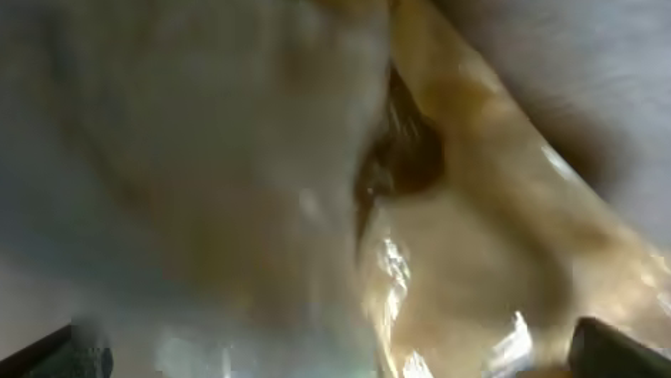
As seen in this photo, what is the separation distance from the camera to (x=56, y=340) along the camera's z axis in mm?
81

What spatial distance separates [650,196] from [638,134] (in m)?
0.023

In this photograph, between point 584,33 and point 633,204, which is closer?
point 584,33

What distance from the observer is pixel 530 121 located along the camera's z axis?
9.6cm

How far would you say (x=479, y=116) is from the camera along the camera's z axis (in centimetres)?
9.0

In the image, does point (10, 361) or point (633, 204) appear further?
point (633, 204)

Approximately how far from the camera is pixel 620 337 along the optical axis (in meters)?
0.082

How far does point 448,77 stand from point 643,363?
57 mm

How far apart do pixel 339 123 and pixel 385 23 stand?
0.79 inches

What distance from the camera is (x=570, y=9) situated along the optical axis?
79 mm

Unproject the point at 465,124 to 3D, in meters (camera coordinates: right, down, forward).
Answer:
(0.026, -0.013, 0.091)

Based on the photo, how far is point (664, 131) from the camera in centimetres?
9.7

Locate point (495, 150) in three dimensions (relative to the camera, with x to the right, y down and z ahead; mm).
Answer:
(33, -8, 94)

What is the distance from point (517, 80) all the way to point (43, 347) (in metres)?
0.098

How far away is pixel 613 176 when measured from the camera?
10.8 centimetres

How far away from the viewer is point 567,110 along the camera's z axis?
9.5 cm

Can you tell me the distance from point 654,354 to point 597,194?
46mm

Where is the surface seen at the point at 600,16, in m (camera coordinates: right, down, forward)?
(0.047, -0.030, 0.079)

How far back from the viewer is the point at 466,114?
0.090m

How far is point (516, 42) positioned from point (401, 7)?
0.076 feet
